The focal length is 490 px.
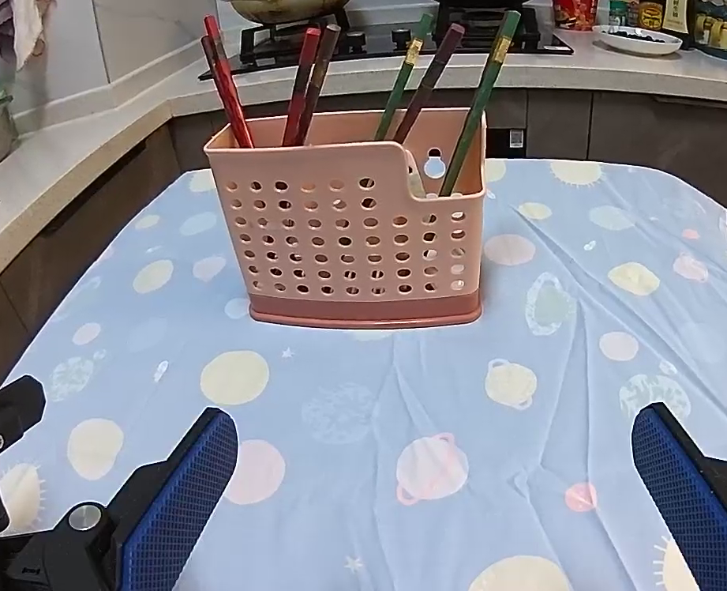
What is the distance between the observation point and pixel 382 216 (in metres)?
0.309

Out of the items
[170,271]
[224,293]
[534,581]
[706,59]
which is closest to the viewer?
[534,581]

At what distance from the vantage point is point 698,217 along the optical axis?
0.430m

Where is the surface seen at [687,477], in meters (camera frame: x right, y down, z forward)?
(0.062, 0.037, 0.076)

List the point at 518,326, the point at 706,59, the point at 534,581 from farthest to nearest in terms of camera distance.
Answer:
the point at 706,59
the point at 518,326
the point at 534,581

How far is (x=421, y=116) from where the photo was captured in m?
0.322

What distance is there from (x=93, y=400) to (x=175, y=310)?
0.110 meters

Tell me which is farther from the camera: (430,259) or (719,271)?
(719,271)

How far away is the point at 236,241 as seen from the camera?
0.349m

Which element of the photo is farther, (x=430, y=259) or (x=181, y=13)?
(x=181, y=13)

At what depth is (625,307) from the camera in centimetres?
34.3

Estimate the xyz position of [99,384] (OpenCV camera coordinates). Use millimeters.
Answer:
(-214, 71, 348)

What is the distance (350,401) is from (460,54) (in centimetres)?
73.0

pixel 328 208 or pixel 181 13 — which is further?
pixel 181 13

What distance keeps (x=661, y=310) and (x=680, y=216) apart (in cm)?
17.3

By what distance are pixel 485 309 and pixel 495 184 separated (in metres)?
0.200

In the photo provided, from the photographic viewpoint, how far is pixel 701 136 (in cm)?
73.5

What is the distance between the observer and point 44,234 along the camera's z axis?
1.885ft

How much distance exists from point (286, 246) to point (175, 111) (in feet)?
2.240

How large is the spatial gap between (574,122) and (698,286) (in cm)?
53.1

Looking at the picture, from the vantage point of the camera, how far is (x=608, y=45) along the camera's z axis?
85.4 centimetres

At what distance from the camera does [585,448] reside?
259 mm

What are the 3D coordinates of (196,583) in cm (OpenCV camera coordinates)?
(-9.7, 15.6, 22.4)
